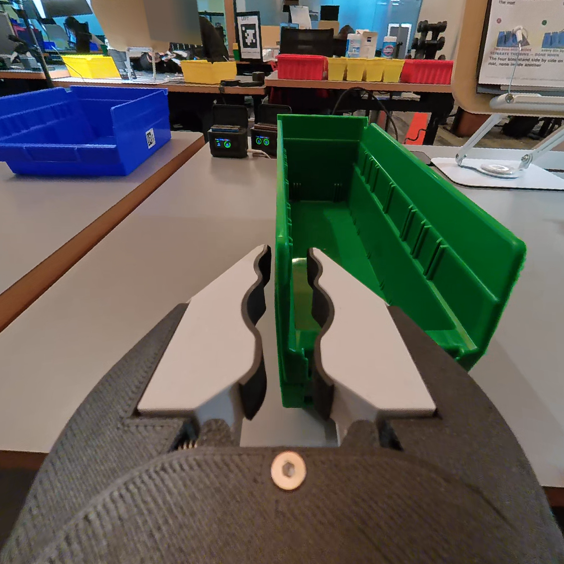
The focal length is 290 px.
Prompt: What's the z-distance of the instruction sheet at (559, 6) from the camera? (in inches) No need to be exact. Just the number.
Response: 15

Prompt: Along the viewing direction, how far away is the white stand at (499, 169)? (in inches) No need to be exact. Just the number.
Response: 21

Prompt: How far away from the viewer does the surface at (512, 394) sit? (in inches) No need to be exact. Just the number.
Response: 8

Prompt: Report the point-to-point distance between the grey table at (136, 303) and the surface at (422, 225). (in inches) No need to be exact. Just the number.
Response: 10

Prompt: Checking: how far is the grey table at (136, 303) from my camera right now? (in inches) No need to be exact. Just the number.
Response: 11

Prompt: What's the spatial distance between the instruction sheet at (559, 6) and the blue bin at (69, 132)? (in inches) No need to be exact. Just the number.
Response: 35

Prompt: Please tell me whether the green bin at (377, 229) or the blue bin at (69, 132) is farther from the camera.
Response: blue bin

